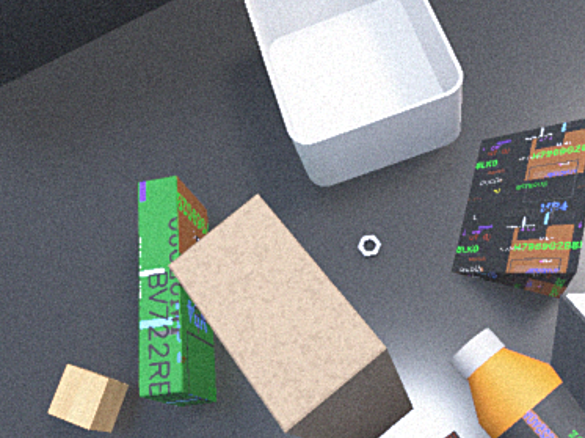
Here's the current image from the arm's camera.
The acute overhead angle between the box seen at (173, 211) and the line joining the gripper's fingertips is 86 degrees.
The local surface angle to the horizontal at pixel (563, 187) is 43 degrees.
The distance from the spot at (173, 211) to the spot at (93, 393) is 12.7 cm.
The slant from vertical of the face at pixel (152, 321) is 90 degrees.
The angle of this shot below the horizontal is 67 degrees.
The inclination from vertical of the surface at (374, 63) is 90 degrees.
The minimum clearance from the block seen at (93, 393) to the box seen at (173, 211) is 3.5 cm.
